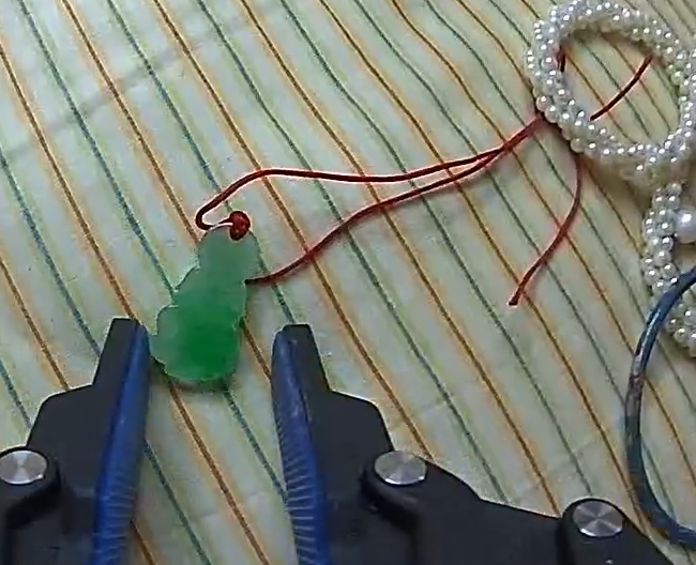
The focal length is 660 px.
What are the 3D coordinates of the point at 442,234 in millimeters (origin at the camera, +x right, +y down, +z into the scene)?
(20, -10, 141)

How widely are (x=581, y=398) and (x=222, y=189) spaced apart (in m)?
0.091

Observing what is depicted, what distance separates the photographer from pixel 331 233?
0.134 metres

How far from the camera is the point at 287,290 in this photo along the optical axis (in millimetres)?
129

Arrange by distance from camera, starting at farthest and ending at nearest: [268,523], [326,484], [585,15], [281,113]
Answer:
[585,15] > [281,113] > [268,523] > [326,484]

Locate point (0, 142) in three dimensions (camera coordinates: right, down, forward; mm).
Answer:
(-72, -28, 121)

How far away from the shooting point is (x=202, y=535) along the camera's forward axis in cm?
11.4

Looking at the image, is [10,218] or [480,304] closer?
[10,218]

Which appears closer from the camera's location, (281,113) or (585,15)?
(281,113)

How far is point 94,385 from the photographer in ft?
0.314

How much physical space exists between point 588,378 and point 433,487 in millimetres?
73

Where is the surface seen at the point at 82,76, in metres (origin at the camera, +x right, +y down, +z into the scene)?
(-0.057, -0.044, 0.129)

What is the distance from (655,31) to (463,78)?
0.227ft

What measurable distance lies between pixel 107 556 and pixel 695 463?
0.136 metres

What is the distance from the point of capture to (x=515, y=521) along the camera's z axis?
83mm

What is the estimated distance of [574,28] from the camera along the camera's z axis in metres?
0.165

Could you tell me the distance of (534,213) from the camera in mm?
148

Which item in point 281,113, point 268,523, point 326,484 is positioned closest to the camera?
point 326,484

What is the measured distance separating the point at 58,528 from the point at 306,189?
0.085m

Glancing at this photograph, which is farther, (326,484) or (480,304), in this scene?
(480,304)

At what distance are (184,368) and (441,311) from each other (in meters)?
0.053

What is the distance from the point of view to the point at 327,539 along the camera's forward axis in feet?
0.250

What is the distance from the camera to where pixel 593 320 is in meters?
0.145
